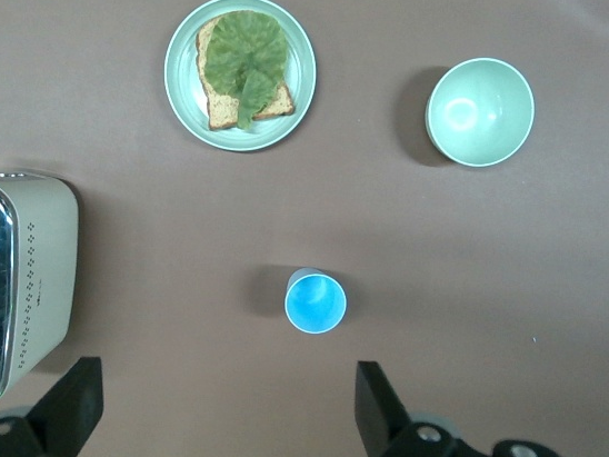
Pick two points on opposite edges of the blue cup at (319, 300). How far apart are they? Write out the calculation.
True size ≈ 8.3 cm
Edge pixels: (285, 300), (346, 300)
Size in the image = 346 − 285 = 61 px
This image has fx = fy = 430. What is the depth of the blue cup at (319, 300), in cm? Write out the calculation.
Depth = focal length × true size / size in the image = 430 × 8.3 / 61 = 58.5 cm
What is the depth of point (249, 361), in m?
0.638
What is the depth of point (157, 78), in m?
0.588
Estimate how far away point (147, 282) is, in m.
0.623
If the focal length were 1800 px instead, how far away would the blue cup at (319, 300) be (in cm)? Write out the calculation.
Depth = focal length × true size / size in the image = 1800 × 8.3 / 61 = 244.9 cm
